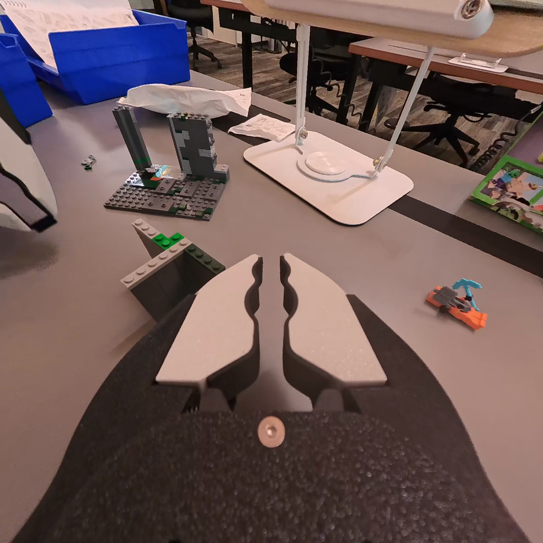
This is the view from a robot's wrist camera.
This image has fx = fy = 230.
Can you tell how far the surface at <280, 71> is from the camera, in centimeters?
335.7 centimeters.
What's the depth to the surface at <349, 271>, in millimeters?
233 millimeters.
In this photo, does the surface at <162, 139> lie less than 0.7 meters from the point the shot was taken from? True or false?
True.
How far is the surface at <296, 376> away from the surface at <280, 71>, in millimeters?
4438 millimeters.
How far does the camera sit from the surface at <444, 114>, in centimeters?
253.4 centimeters.
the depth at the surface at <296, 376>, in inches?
2.9 inches.
